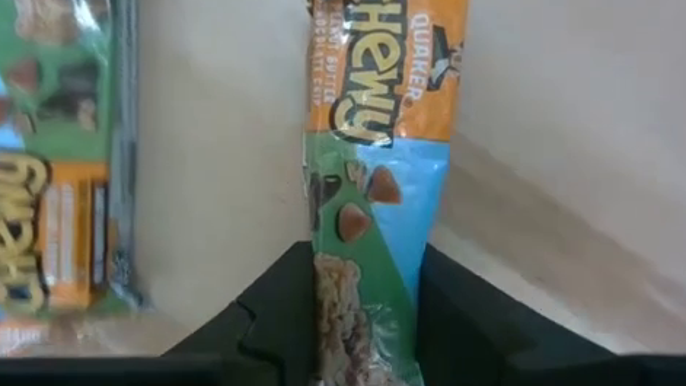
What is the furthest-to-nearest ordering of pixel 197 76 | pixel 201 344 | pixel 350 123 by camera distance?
pixel 197 76, pixel 350 123, pixel 201 344

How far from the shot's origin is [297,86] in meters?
0.111

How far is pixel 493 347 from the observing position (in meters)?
0.062

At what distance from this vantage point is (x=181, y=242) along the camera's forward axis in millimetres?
111

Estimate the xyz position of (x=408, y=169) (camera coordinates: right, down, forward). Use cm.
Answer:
(1.1, -0.4, 8.5)

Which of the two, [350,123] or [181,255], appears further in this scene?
[181,255]

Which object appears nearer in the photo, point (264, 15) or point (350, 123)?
point (350, 123)

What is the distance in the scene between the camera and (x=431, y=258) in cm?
9.5

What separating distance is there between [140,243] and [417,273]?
6.6cm

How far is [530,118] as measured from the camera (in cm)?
11.3

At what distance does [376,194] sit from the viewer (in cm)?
8.5

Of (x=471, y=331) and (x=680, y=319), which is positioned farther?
(x=680, y=319)

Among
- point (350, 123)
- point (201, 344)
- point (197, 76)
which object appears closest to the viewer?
point (201, 344)

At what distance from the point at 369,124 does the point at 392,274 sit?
0.090 feet

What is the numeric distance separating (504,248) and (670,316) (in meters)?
0.042

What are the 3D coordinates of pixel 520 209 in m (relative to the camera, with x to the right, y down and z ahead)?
(0.041, 0.004, 0.113)

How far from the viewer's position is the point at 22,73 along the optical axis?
0.090 m

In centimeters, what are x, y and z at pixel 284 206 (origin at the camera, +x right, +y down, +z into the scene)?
(-1.4, 0.3, 11.1)

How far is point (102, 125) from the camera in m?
0.093

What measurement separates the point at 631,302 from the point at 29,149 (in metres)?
0.137

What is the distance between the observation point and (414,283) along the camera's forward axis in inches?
3.50

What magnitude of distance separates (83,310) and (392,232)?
6.7cm

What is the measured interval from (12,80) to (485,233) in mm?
107
